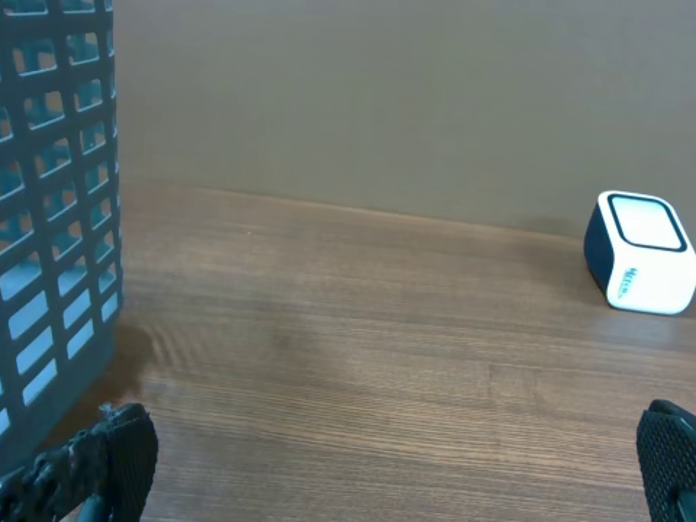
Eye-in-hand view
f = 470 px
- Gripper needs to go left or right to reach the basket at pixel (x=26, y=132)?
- left
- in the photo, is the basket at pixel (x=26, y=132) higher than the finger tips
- yes
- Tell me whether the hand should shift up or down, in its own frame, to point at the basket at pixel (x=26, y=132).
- up
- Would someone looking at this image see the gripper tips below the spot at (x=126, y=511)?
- no
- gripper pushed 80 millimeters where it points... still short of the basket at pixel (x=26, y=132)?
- yes
